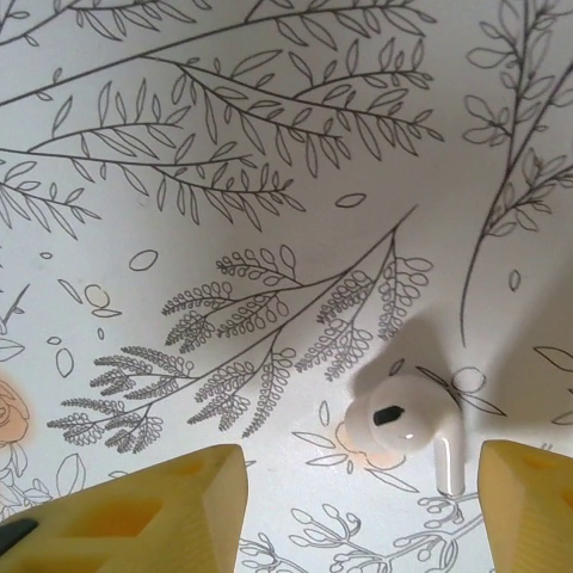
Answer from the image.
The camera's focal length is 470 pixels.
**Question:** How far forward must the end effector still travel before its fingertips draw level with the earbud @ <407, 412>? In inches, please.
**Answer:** That'd be 0.2 in.

